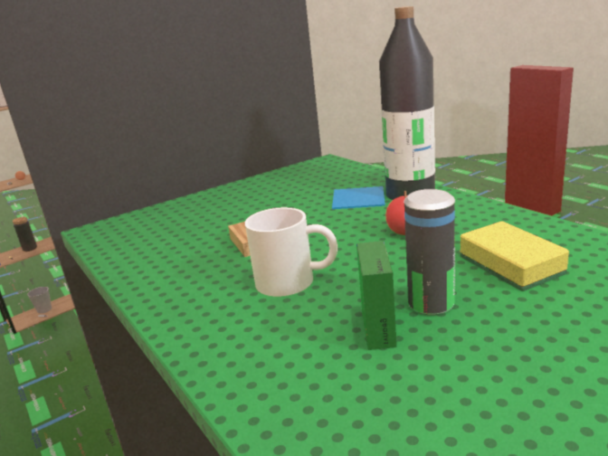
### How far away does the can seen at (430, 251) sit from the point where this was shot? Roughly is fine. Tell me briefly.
About 22 in.

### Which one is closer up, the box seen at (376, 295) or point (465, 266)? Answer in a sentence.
I'd say the box seen at (376, 295).

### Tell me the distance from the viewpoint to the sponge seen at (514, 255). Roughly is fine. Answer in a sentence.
Its depth is about 25 in.

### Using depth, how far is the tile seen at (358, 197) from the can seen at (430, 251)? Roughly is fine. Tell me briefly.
Just about 16 in.

